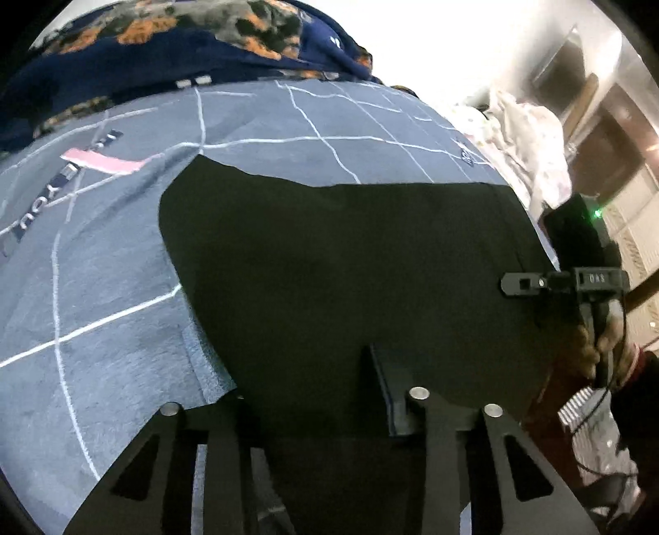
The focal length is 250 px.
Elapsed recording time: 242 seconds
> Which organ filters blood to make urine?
The kidney
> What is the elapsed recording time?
242 seconds
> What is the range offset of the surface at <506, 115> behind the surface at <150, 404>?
593 mm
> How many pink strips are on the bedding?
One
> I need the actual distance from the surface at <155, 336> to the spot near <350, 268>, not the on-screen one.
120 mm
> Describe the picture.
A wide-angle view shows a dark gripper at a piece of black fabric spread on a blue-grey sheet with white lines, with a patterned cloth behind it and a person's hand holding another device at the right.
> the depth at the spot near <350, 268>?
156 mm
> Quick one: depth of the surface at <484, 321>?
177 mm
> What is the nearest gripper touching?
A black piece of fabric
